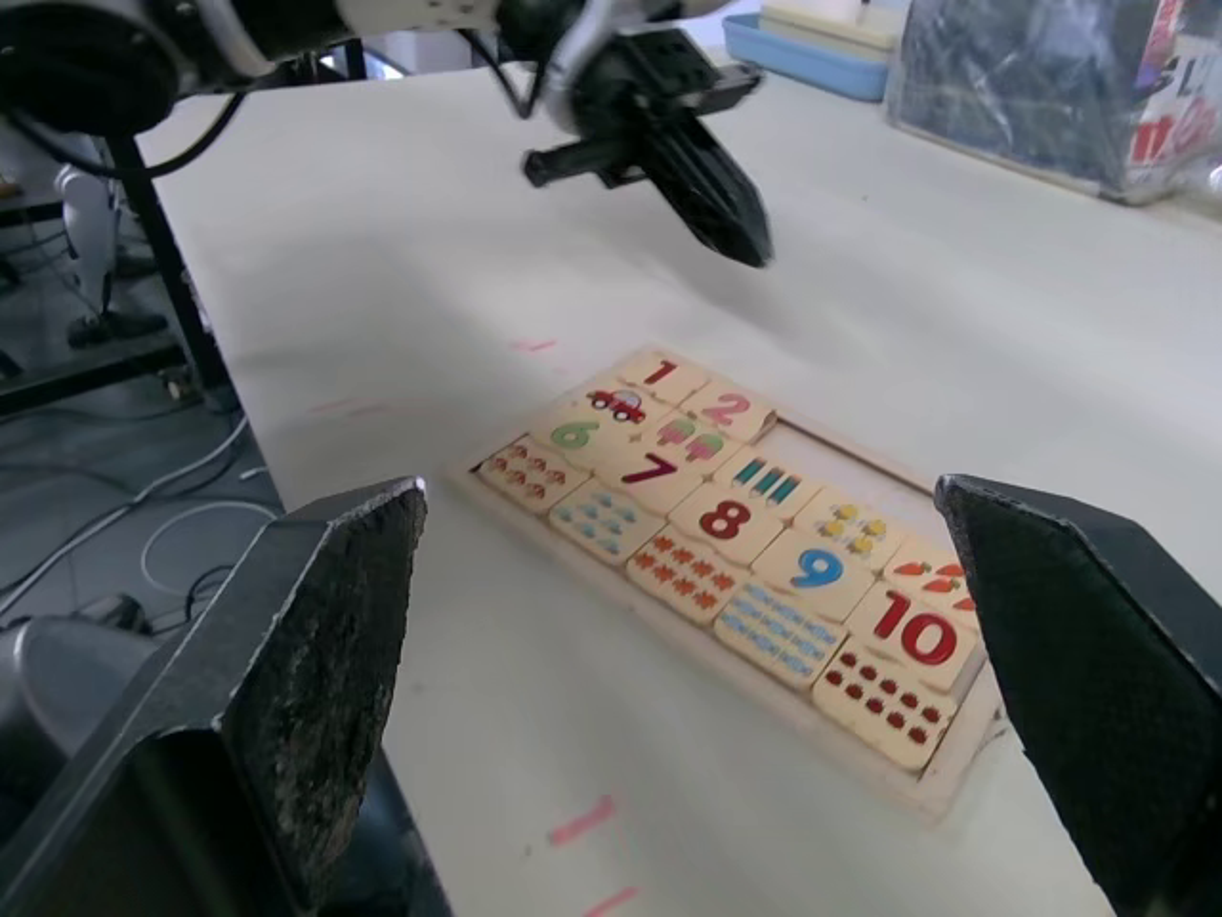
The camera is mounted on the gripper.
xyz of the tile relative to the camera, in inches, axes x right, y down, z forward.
(1.5, 0.9, 10.8)
